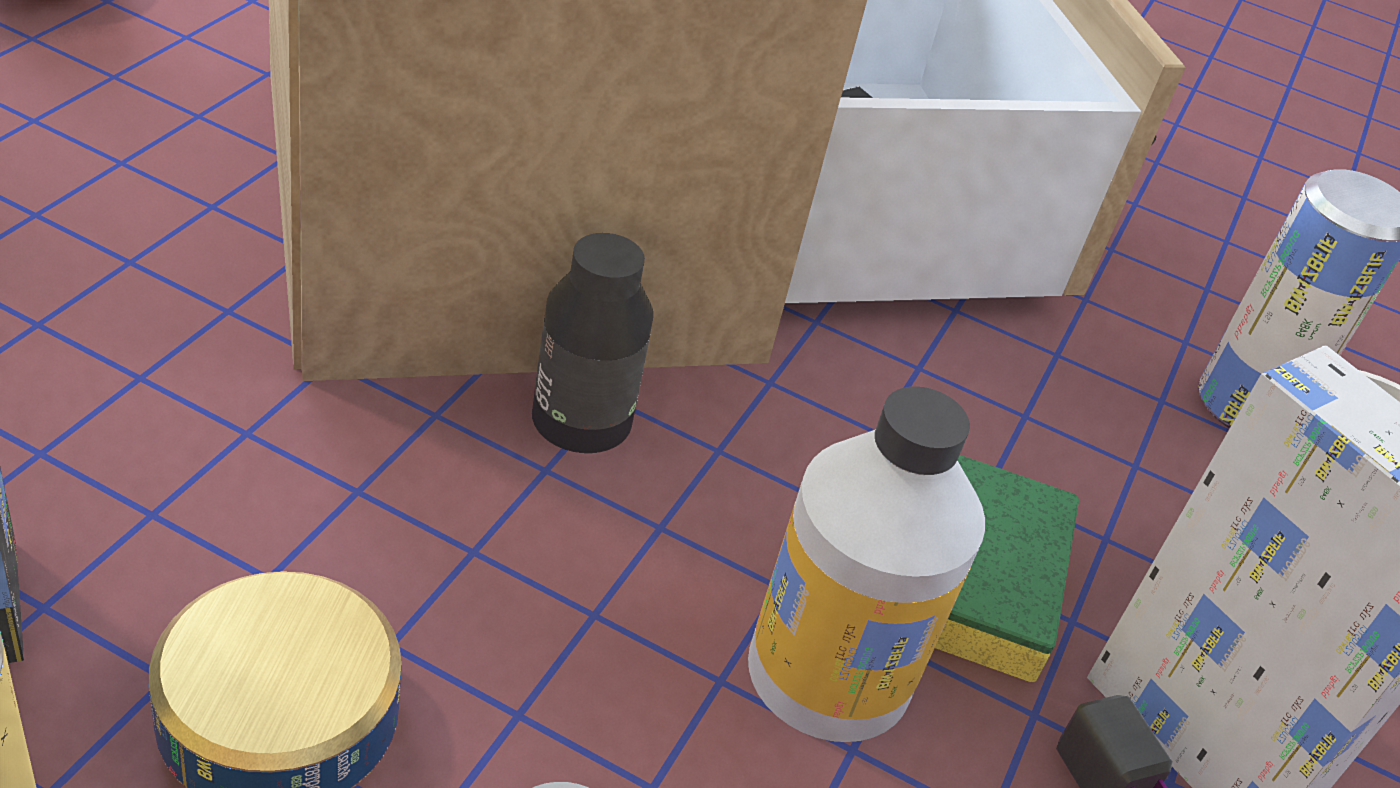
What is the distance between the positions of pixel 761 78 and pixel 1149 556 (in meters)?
0.280

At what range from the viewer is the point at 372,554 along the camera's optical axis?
0.604m

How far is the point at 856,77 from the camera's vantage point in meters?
0.909

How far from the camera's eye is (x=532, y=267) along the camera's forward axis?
0.656 m

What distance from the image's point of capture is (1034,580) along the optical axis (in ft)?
2.036

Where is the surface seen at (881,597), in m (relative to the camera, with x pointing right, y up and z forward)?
(0.063, -0.071, 0.518)

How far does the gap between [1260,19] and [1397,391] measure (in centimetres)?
59.5

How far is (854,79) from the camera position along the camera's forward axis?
910mm

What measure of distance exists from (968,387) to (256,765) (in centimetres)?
40.1

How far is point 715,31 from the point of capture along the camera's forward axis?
59.5 cm

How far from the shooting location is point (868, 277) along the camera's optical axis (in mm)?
747

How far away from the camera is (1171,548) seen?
0.561 metres

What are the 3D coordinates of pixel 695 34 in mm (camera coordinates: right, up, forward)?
(-2, 143, 594)

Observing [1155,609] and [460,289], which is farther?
[460,289]

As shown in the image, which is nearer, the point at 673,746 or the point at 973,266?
the point at 673,746

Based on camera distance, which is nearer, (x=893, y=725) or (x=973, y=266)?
(x=893, y=725)

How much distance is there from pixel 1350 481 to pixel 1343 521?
0.015 m
